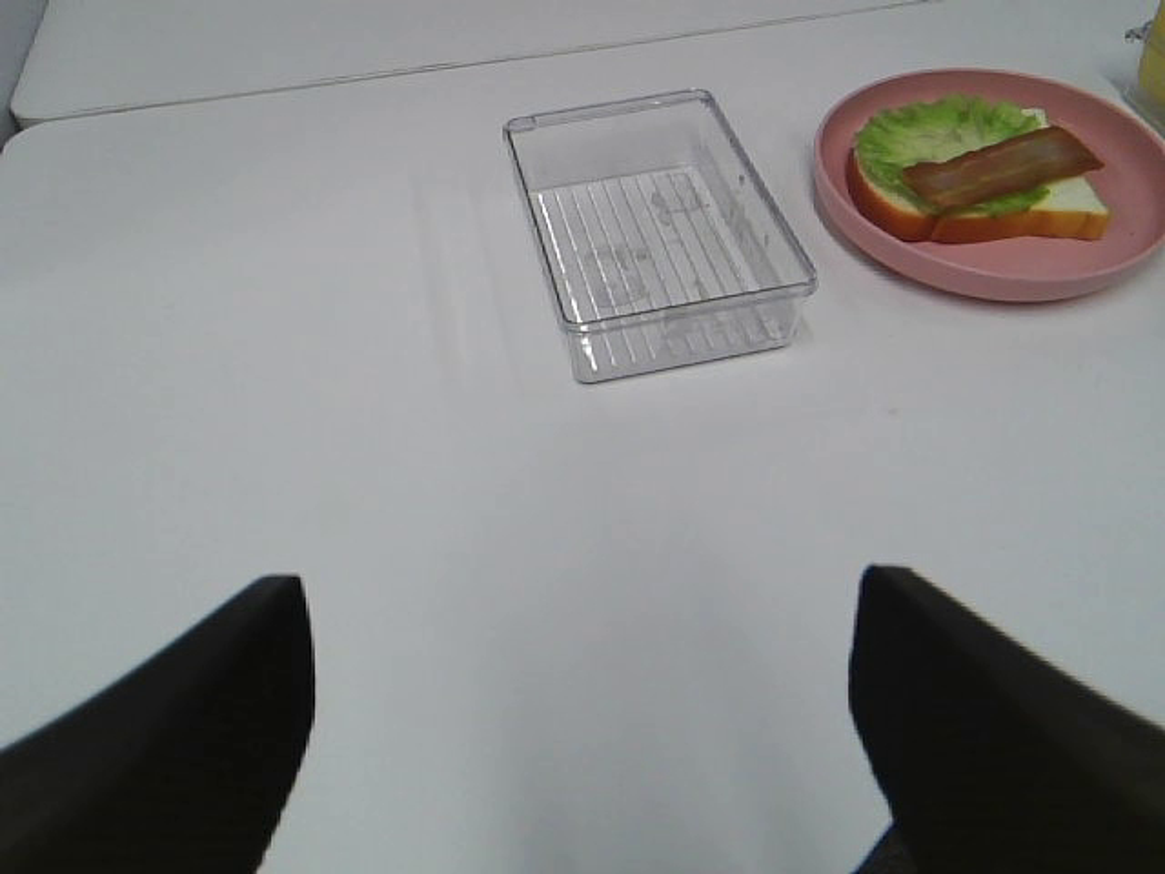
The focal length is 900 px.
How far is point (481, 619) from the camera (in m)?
0.387
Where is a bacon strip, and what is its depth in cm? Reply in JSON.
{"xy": [1042, 155], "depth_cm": 54.1}
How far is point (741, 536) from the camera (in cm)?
41.1
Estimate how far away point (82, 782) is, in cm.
7.2
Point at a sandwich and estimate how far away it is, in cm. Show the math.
Position in the image: (960, 168)
Endpoints: (847, 172), (1101, 165)
Size in the image = sqrt((1101 - 847)^2 + (172 - 165)^2) = 254 px
Real size: about 14.8 cm
Distance from the camera = focal length * real size / size in the image = 900 * 14.8 / 254 = 52.4 cm
